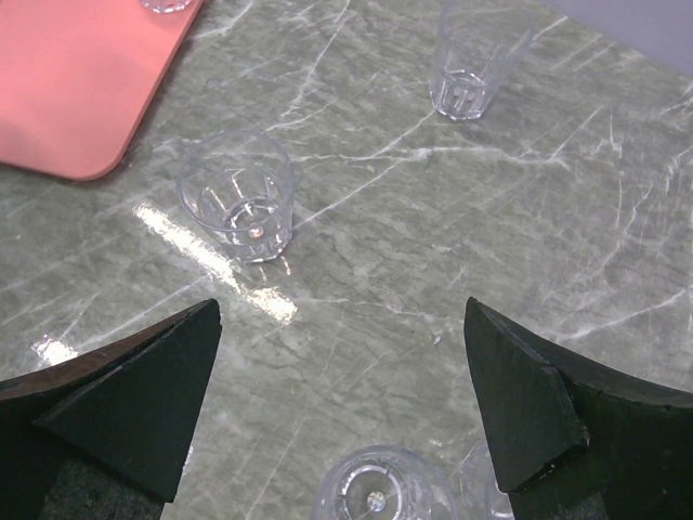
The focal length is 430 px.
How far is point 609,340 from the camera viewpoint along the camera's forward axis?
36.8 cm

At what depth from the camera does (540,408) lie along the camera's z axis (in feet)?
0.283

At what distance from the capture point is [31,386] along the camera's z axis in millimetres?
74

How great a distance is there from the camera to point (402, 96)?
1.475 ft

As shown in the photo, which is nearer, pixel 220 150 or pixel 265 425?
pixel 265 425

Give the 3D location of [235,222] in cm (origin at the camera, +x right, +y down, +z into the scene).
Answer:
(-10.9, -3.2, 39.1)

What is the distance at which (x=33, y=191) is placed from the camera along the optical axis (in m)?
0.392

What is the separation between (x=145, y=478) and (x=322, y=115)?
393mm

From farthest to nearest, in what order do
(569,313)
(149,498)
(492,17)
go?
1. (492,17)
2. (569,313)
3. (149,498)

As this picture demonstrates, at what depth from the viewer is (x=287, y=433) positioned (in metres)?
0.330

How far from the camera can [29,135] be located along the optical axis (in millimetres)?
410

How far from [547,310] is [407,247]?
135 mm

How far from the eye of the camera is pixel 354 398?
0.342 metres

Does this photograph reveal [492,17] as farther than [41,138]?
Yes

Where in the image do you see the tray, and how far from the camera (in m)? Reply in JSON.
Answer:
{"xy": [65, 87], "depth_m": 0.431}

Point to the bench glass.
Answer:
(238, 200)

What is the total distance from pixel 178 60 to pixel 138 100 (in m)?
0.066

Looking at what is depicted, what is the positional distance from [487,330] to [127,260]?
0.347m

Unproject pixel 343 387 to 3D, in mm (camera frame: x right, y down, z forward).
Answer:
(-9, 105, 344)
